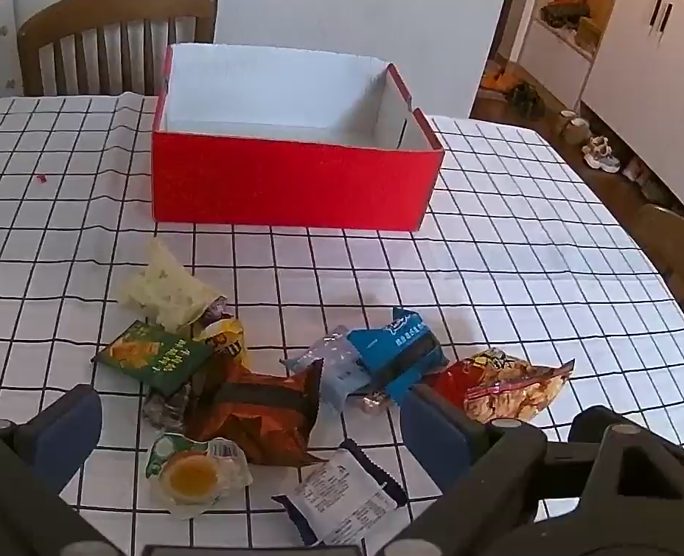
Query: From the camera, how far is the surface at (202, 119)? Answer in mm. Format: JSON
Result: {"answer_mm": 662}
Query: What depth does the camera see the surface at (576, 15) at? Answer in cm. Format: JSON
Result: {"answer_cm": 274.2}
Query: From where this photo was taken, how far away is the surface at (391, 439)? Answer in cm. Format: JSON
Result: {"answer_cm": 41.2}
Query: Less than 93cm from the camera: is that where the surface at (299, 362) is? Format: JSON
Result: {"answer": true}
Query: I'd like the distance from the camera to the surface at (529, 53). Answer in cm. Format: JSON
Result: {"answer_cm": 300.5}
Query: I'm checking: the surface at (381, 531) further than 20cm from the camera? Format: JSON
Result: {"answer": true}
